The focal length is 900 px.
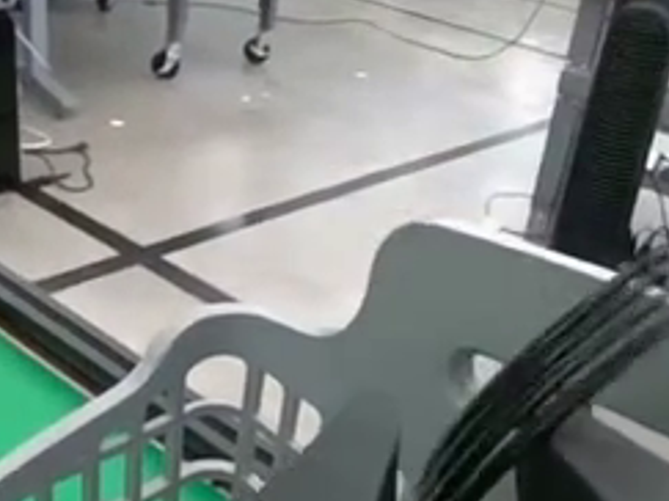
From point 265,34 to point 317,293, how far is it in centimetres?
227.9

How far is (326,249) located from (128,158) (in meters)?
0.821

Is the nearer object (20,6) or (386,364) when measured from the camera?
(386,364)

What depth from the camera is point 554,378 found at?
12.1cm

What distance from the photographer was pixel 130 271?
7.337 feet

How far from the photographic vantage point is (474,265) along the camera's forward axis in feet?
0.469

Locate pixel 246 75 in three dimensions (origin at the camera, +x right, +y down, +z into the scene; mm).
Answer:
(-380, -761, 3925)

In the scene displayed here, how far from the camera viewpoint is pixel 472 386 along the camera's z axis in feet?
0.495

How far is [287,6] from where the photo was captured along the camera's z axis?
16.925 feet

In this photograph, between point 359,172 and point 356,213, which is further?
point 359,172

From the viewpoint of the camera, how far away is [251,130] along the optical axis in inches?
130.45

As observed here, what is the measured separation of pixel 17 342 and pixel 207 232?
2067 mm

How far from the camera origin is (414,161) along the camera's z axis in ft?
10.613

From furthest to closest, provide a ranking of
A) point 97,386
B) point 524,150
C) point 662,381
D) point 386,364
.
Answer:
point 524,150
point 97,386
point 386,364
point 662,381

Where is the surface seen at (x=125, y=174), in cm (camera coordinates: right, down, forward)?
(-64.4, -23.3, 279.3)

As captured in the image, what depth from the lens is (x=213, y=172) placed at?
2.910 metres

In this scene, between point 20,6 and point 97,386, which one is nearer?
point 97,386

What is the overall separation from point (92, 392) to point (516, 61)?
4.595 m

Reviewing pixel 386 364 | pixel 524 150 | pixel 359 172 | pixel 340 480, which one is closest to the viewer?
pixel 340 480

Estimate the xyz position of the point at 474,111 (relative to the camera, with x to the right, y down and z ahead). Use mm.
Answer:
(619, -607, 3896)

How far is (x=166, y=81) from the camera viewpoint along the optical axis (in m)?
3.691

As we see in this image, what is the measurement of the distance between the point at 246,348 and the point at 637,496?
118 mm

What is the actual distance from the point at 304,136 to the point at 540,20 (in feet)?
8.515
